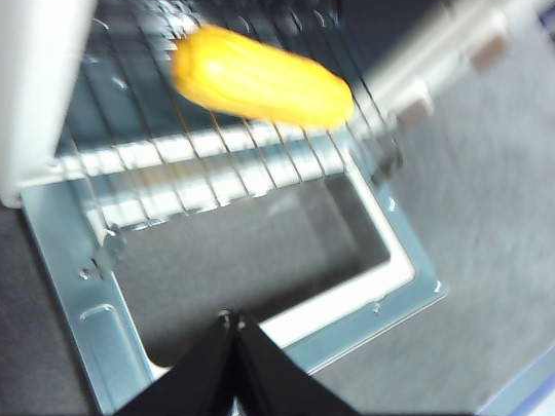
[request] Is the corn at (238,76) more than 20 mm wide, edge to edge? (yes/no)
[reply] yes
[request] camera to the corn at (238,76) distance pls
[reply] about 0.261 m
